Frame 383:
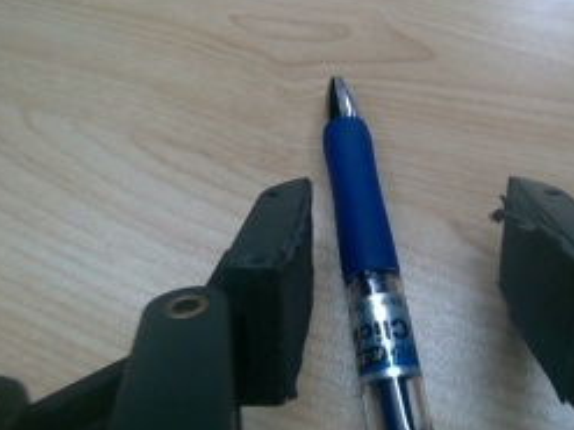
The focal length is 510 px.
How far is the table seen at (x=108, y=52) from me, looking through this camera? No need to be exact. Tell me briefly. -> 155 mm from the camera.
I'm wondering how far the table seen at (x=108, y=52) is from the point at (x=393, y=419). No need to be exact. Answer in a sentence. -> The distance is about 128 mm.
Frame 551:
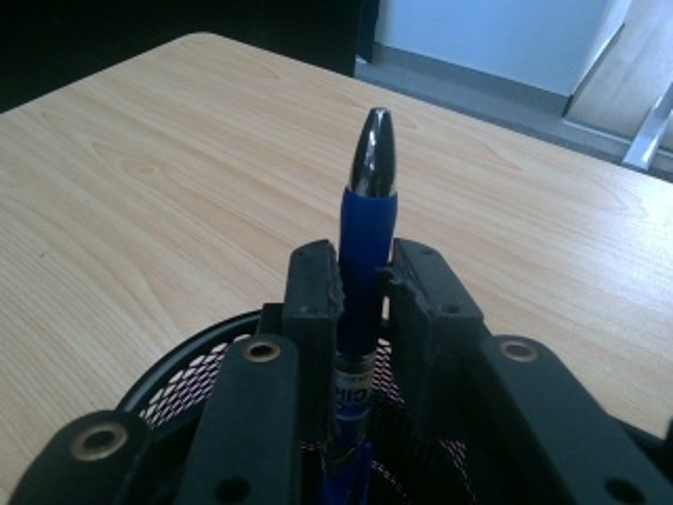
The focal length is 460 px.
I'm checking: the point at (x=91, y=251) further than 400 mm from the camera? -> nope
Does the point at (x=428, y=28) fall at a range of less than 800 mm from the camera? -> nope
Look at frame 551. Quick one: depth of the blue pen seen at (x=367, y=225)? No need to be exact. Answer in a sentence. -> That's 92 mm.
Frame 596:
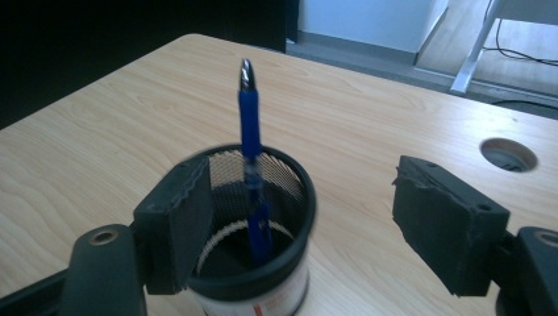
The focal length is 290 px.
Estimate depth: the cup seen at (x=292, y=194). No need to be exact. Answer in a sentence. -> It's roughly 181 mm from the lens.
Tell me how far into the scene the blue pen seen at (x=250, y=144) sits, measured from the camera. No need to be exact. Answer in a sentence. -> It's roughly 162 mm from the lens.
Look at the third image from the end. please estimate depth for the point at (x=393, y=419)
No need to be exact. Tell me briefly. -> Roughly 91 mm from the viewpoint.
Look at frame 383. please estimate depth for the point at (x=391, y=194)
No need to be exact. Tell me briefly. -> 119 mm from the camera.
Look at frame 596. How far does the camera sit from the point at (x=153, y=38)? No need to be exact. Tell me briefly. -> 1006 mm.
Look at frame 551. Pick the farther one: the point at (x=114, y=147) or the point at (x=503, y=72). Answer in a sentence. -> The farther one is the point at (x=503, y=72).
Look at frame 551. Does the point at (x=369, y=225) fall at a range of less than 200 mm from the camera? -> yep
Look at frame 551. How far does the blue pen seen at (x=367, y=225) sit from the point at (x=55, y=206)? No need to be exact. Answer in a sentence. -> The distance is about 277 mm.
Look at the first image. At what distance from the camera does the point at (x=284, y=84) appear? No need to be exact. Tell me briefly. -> 140 mm.
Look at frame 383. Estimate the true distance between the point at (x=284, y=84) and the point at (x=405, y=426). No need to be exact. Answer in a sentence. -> It's about 92 mm.
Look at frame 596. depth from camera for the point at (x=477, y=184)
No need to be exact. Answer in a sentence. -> The point at (x=477, y=184) sits about 266 mm away.
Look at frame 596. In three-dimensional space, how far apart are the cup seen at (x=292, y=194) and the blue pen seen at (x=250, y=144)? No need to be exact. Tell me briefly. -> About 44 mm.
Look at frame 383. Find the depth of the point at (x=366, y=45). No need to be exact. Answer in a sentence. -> It's about 142 mm away.
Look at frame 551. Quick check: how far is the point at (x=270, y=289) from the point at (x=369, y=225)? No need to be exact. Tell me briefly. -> About 163 mm.
